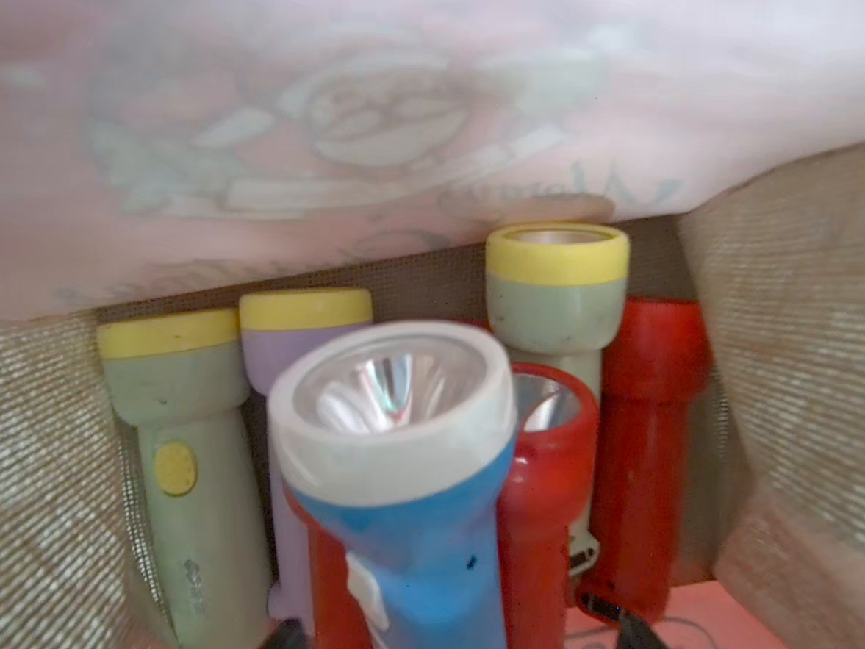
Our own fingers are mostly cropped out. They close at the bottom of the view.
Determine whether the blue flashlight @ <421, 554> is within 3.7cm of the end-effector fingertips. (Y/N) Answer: Y
